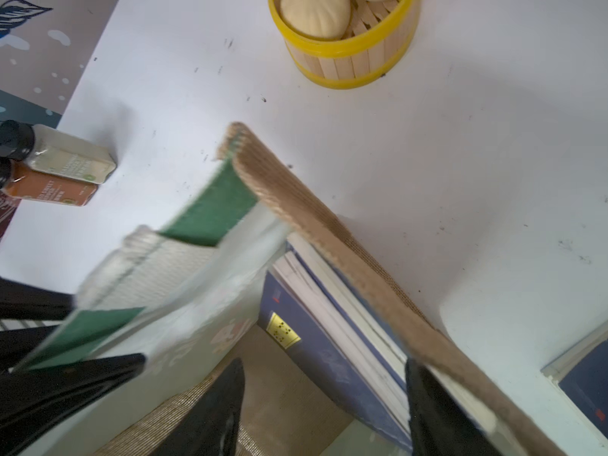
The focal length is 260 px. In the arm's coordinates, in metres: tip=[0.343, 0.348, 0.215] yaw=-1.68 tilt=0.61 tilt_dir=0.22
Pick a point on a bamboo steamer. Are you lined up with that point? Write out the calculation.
Bamboo steamer: at (343, 64)
Where the gripper would land if lowered vertically: (346, 333)
Gap right in the picture ~ -0.018 m
Gap up in the picture ~ 0.231 m
Picture right, in the arm's axes = (cos(yaw), sin(yaw)) = (cos(-1.68), sin(-1.68)) = (-0.109, -0.994)
Picture up, in the arm's axes = (-sin(yaw), cos(yaw)) = (0.994, -0.109)
Move = gap right * picture right + gap up * picture up = -0.018 * (-0.109, -0.994) + 0.231 * (0.994, -0.109) = (0.232, -0.007) m
Goal = tip + move = (0.343, 0.348) + (0.232, -0.007) = (0.575, 0.341) m
Distance to move = sqrt(0.232**2 + (-0.007)**2) = 0.232 m
Lined up (within 0.02 m)? 0.232 >= 0.02, so no
